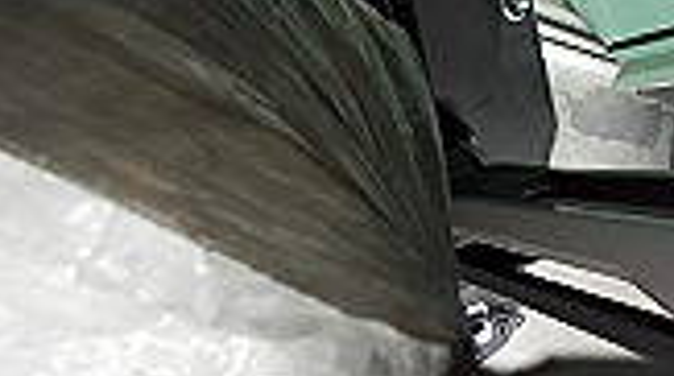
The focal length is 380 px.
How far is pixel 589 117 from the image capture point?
1333mm

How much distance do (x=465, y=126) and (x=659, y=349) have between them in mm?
367

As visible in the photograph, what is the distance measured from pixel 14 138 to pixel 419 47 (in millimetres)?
477

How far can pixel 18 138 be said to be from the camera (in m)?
0.095

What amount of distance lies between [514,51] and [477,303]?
36.9cm

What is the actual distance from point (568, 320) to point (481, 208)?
83 mm

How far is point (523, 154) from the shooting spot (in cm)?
55.1

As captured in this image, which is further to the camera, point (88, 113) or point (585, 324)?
point (585, 324)

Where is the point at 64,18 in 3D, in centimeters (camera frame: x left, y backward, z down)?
(7.9, -10.9, -4.9)

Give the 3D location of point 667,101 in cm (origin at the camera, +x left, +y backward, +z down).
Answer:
(-103.7, -117.2, -27.3)

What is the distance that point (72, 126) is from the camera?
0.100 metres

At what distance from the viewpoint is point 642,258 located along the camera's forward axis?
7.11 inches

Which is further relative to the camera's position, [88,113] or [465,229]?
[465,229]

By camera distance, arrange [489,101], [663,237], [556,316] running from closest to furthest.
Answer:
[663,237]
[556,316]
[489,101]

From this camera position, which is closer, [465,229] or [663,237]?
[663,237]

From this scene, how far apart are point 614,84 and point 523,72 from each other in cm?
102.1

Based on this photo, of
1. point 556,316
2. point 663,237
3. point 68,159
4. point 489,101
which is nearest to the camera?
point 68,159

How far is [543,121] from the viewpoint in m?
0.572

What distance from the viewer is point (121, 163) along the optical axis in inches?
4.02

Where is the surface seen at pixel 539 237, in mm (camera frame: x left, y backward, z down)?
(-123, -227, 30)

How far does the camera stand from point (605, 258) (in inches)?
7.66

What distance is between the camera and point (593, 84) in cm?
133.5

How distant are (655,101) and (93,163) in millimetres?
1556
